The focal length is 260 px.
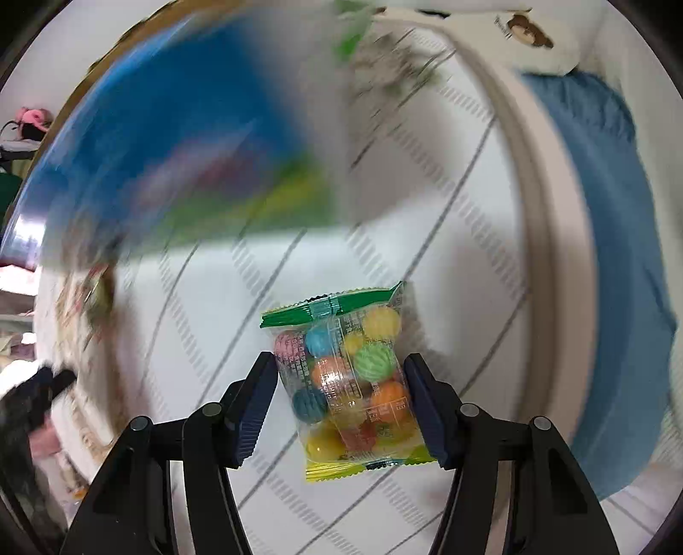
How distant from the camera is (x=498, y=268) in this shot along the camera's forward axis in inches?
4.19

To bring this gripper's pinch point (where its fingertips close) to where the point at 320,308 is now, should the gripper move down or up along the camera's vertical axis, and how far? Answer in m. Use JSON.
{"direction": "up", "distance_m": 0.030}

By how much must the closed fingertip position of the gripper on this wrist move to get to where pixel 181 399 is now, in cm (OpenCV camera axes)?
(-11.0, 3.7, 1.3)

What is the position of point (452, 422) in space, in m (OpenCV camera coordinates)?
(0.033, 0.039, 0.066)

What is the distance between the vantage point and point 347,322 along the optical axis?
0.335 ft

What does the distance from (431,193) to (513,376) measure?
9.6 cm

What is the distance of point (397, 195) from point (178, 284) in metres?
0.14

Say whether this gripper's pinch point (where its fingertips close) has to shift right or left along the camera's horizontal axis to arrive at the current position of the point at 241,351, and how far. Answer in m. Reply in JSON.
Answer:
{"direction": "left", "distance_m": 0.055}

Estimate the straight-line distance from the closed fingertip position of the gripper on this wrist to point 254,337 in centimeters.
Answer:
4.8

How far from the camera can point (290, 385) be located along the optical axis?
0.326 feet

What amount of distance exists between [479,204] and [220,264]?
0.469ft

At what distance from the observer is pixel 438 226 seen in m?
0.11

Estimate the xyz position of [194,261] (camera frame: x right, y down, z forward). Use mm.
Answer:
(-93, -19, 146)

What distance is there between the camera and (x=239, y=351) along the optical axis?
5.14 inches

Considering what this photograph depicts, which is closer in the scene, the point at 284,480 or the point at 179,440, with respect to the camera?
the point at 179,440

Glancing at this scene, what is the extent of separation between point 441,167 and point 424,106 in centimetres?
4.8

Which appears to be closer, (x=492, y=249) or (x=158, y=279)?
(x=492, y=249)

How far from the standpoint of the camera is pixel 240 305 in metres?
0.13

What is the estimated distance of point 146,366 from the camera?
0.15 metres

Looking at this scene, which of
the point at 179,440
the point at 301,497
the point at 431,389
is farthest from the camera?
the point at 301,497

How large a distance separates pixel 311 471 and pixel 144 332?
0.521ft

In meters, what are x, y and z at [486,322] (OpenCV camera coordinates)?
(0.065, 0.014, 0.105)

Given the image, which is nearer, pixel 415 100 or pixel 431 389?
pixel 431 389

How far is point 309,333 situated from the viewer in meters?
0.10

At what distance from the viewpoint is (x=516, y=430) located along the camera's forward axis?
0.06m

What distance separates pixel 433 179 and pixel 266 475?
18.6 cm

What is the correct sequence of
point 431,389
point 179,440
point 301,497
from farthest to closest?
point 301,497 → point 431,389 → point 179,440
